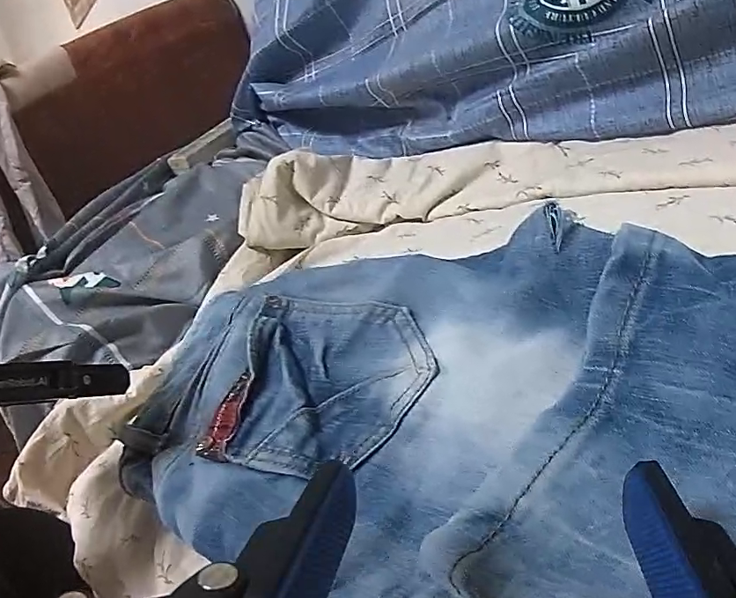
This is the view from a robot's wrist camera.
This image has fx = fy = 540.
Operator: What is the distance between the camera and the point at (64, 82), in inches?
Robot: The point at (64, 82) sits about 34.6in away.
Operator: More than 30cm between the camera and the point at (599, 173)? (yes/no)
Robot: yes
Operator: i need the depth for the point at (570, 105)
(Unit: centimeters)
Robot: It's 45.9cm away.
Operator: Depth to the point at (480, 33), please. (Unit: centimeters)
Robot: Around 48.6cm.
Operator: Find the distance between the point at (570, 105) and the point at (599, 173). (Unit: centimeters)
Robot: 11.2cm or so.
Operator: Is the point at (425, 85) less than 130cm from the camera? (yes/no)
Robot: yes
